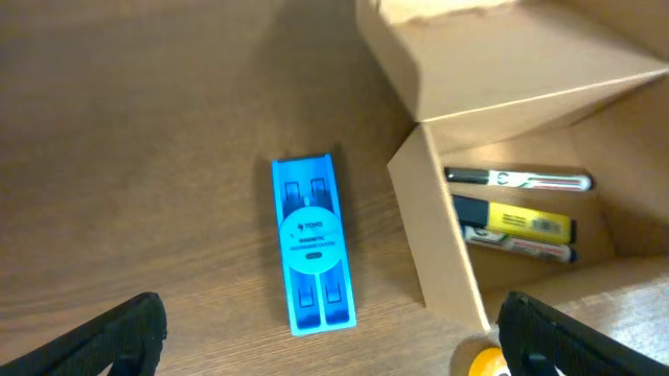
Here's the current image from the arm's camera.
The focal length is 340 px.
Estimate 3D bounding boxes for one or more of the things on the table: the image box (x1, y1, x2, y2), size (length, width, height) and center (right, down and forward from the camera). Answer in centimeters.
- blue whiteboard eraser: [273, 155, 356, 336], [14.4, 5.2, 2.7], [-1.9, 4.4, 28.2] cm

